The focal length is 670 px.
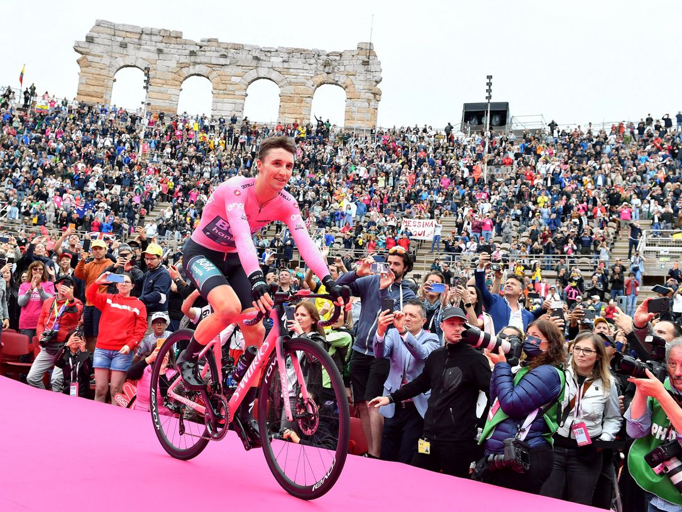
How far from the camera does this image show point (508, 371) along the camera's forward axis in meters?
4.69

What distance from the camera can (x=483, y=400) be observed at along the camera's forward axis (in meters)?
5.16

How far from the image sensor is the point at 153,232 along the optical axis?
953 inches

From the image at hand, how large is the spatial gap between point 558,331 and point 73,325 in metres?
6.19

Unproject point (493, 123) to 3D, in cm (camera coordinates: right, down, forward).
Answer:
(890, -775, 3956)

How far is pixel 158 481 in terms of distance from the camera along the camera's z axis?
3.72 meters

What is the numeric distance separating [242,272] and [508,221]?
1931cm

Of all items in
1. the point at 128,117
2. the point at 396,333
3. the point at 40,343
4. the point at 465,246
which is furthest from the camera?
the point at 128,117

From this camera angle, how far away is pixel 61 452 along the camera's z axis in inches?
162

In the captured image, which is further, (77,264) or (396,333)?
(77,264)

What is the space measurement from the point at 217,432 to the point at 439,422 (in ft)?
5.82

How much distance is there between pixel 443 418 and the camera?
16.5 feet

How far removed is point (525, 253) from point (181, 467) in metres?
18.0

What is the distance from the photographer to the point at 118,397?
7416 mm

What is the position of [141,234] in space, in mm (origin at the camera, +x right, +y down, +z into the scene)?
(-3390, -369, 11371)

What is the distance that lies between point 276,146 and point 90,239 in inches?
659

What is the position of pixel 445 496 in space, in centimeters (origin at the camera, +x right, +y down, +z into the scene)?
(64, 148, 415)

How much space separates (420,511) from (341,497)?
446mm

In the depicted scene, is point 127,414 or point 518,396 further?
point 127,414

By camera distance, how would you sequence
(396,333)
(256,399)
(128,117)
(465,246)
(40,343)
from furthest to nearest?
(128,117)
(465,246)
(40,343)
(396,333)
(256,399)

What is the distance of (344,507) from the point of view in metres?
3.58

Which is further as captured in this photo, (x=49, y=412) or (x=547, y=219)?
(x=547, y=219)

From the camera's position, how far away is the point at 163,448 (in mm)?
4698
